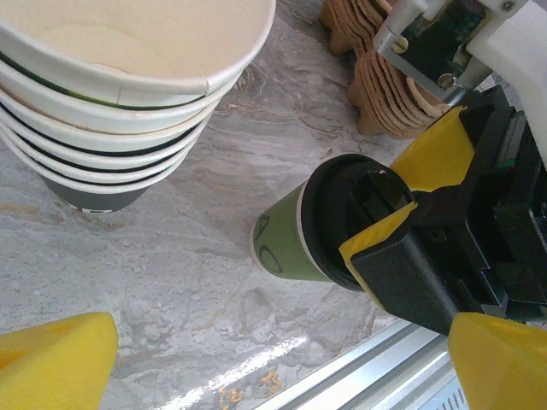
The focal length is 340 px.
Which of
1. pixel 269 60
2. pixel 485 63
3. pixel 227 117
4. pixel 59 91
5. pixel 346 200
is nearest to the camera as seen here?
pixel 59 91

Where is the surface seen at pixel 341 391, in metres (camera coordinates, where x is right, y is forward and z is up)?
(0.059, 0.310, -0.173)

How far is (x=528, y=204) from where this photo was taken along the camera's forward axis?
9.7 centimetres

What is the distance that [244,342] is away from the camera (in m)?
0.28

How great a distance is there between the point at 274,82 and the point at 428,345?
1.120 ft

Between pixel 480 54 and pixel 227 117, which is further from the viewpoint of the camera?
pixel 227 117

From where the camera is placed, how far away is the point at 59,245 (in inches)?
8.99

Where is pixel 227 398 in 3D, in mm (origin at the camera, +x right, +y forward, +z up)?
(-39, 259, -150)

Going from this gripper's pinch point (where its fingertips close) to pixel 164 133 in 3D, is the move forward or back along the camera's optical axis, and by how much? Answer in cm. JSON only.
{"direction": "forward", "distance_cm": 1.7}

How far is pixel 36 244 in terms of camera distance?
22.2 centimetres

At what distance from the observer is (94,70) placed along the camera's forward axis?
7.3 cm

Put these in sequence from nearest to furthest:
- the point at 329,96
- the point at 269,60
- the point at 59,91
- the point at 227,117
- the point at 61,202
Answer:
the point at 59,91 → the point at 61,202 → the point at 227,117 → the point at 269,60 → the point at 329,96

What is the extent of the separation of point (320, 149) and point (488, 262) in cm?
27.0

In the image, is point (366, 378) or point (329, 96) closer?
point (366, 378)

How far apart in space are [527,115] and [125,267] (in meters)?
0.25

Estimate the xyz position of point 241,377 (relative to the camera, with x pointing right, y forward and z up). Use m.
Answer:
(-0.029, 0.268, -0.138)

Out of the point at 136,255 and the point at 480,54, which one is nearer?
the point at 480,54

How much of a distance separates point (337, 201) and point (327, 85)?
252 millimetres

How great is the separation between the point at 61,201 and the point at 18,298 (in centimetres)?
6.7

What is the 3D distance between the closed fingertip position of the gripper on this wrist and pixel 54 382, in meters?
0.05

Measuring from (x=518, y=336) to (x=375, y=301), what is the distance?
0.09 meters

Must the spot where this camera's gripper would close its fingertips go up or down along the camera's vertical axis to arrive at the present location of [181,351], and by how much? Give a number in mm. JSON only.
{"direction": "down", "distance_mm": 75}

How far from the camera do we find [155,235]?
261 mm

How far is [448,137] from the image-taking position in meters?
0.19

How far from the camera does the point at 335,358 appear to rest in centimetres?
31.5

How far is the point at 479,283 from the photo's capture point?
122 mm

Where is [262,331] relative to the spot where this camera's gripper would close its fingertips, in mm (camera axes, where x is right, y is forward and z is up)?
(-14, 193, -73)
